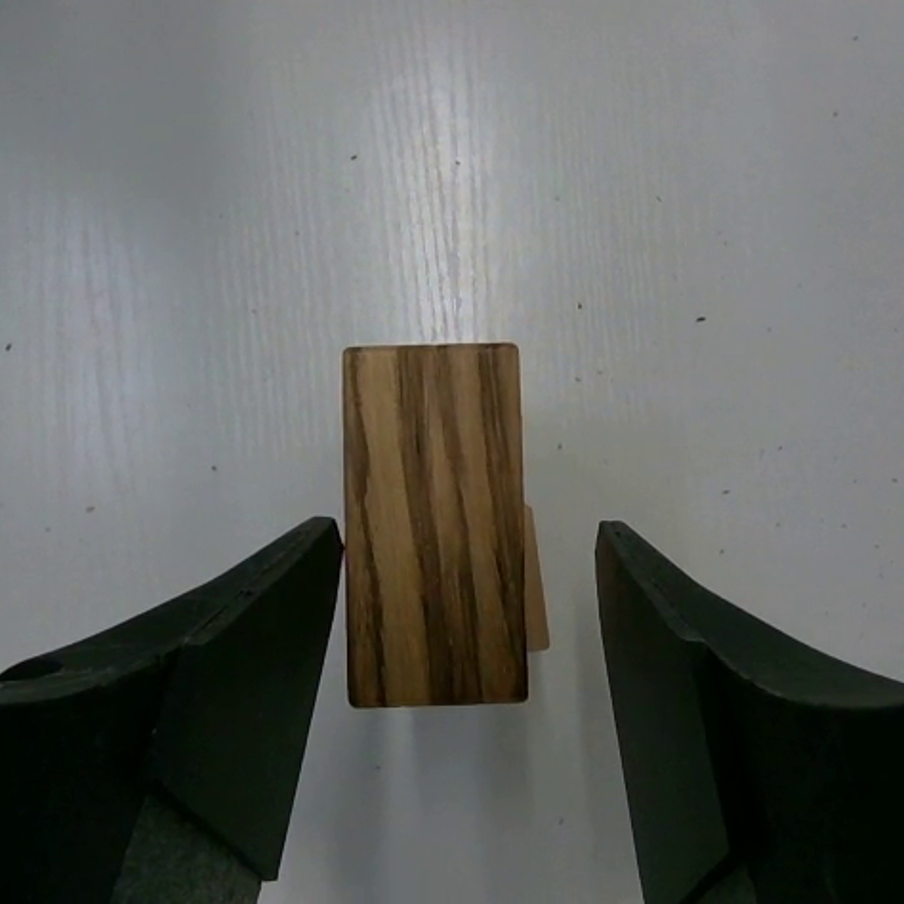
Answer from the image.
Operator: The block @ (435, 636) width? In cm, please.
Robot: 2.9 centimeters
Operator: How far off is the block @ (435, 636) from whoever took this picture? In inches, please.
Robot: 4.8 inches
